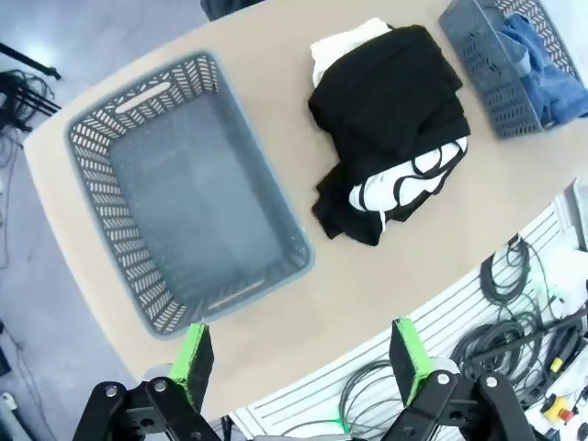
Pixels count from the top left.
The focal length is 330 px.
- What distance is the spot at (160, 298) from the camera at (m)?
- 0.433 m
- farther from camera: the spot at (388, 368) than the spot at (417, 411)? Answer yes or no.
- Yes
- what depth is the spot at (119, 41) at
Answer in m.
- 1.268 m
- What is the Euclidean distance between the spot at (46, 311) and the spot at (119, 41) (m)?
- 1.329 m
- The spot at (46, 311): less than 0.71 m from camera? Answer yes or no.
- No
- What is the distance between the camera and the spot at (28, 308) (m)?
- 1.223 m
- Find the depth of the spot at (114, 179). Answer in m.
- 0.453 m
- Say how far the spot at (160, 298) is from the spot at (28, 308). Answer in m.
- 1.393 m
